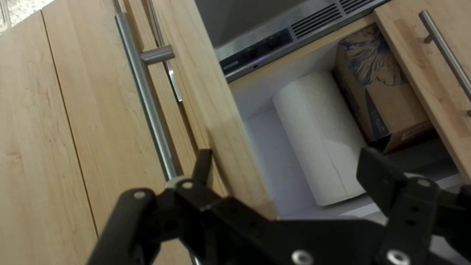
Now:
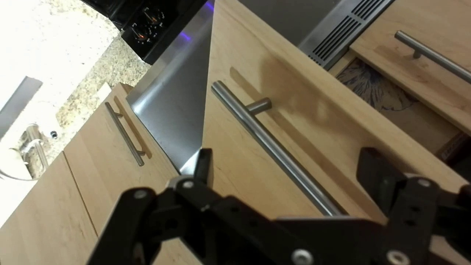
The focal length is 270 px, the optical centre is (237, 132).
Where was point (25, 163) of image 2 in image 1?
out of view
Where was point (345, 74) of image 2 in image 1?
[358, 35]
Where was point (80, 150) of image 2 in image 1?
[63, 16]
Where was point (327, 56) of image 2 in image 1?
[350, 10]
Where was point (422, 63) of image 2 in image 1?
[428, 49]
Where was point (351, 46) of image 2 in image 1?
[375, 9]
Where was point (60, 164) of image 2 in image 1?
[35, 24]
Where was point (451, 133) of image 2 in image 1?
[421, 118]
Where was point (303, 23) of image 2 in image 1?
out of view
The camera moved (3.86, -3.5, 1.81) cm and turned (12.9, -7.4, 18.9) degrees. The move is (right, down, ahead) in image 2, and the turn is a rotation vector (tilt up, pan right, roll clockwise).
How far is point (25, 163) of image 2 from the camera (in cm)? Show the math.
In image 1: out of view, so can't triangulate
Estimated depth ~ 125.4 cm
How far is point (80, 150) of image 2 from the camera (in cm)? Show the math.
In image 1: (63, 16)
Lens distortion: small
Without the rotation = (63, 16) rotated by (-12.9, 7.4, -18.9) degrees = (99, 136)
Shift in x = 99 - 80 = 19 px
Pixels from centre = 99 - 237 = -138 px
Depth = (focal length * move right - pixels from centre * move ahead) / shift = (270 * 3.86 - (-138) * 1.81) / 19 = (1042.2 - (-249.78)) / 19 = 1291.98 / 19 = 68.0 cm
